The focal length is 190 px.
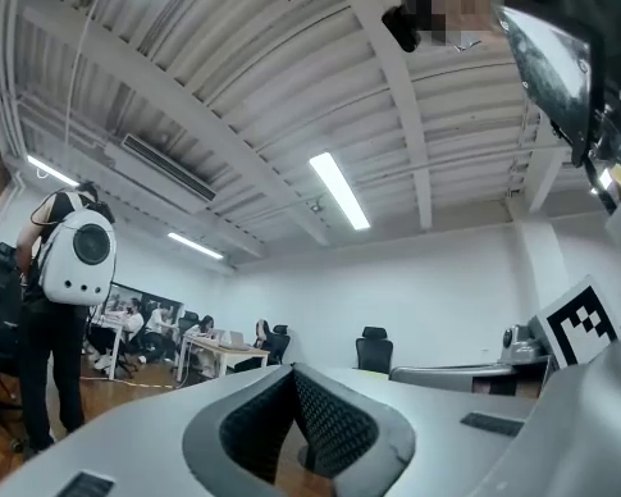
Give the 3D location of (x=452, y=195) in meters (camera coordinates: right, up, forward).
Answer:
(2.013, 0.779, 2.417)

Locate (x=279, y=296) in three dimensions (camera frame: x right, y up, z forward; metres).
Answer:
(-0.605, -0.952, 3.722)

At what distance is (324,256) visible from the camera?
3.55m

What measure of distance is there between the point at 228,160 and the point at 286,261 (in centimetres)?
243.4

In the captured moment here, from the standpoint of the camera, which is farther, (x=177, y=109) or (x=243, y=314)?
(x=243, y=314)

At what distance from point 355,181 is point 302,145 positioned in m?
0.83

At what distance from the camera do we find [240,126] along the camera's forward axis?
6.206ft

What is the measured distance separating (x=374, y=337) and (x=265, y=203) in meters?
2.64

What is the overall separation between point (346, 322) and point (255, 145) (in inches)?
108.29

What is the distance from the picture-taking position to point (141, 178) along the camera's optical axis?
2200mm

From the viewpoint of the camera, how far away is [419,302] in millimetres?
2432

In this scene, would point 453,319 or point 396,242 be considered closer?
point 453,319

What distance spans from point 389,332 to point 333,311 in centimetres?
93.7

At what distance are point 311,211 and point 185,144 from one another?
2.08 meters

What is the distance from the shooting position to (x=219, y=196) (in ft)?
9.93

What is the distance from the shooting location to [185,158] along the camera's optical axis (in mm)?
2278

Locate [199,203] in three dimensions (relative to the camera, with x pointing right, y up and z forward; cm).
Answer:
(-171.7, 73.5, 272.4)

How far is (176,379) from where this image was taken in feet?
6.90

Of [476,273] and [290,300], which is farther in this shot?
[290,300]

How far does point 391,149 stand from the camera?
6.487ft

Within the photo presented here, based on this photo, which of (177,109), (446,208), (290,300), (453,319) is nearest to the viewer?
(177,109)

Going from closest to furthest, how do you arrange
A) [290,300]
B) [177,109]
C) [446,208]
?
1. [177,109]
2. [446,208]
3. [290,300]

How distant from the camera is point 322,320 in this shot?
3060mm
